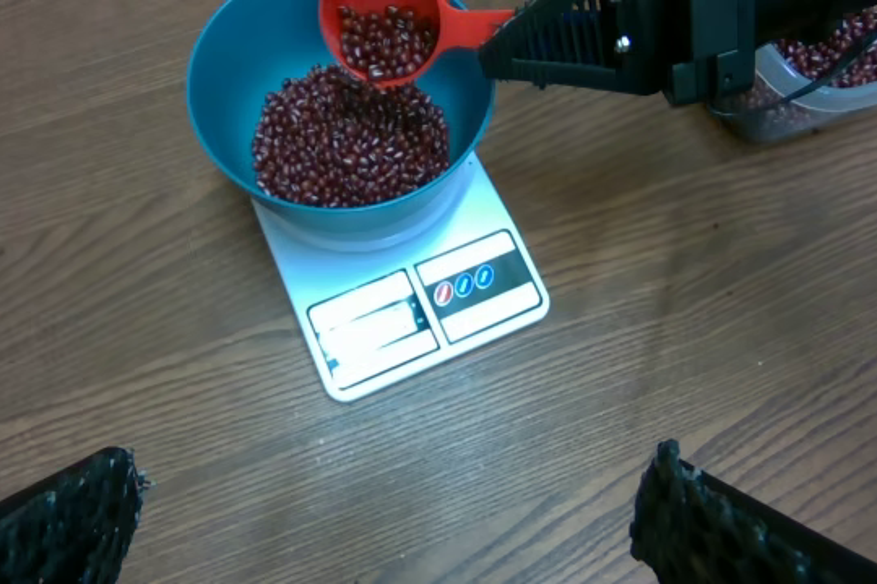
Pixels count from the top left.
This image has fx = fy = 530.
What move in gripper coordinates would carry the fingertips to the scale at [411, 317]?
Shift 10 millimetres right, 85 millimetres down and 217 millimetres forward.
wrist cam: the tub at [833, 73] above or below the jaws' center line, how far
Around 50 millimetres up, I think.
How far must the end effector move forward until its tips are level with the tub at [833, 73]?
The tub at [833, 73] is 310 millimetres ahead.
